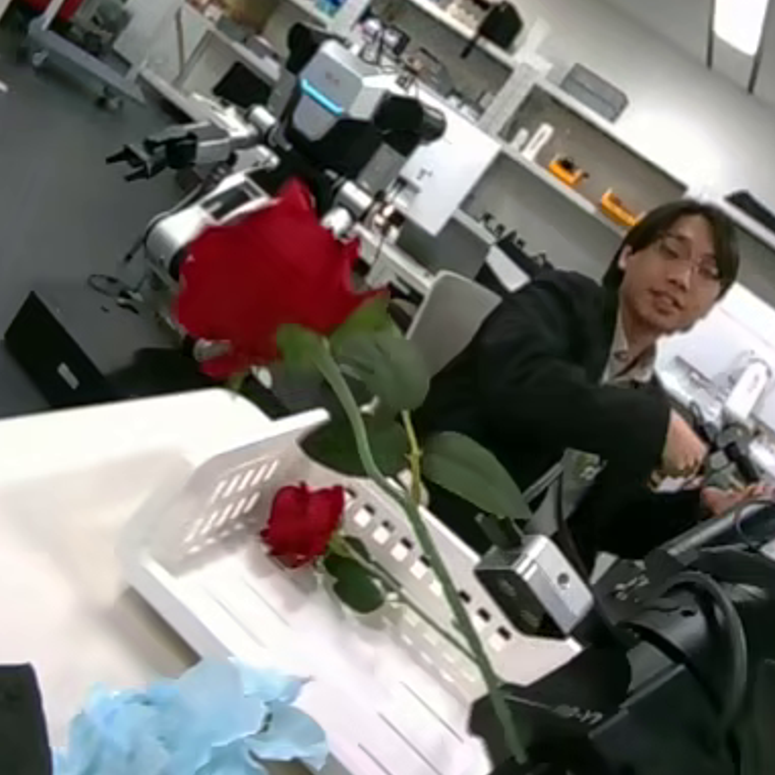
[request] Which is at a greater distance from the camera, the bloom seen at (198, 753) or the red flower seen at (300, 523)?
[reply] the red flower
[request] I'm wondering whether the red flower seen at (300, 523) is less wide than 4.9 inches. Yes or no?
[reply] yes
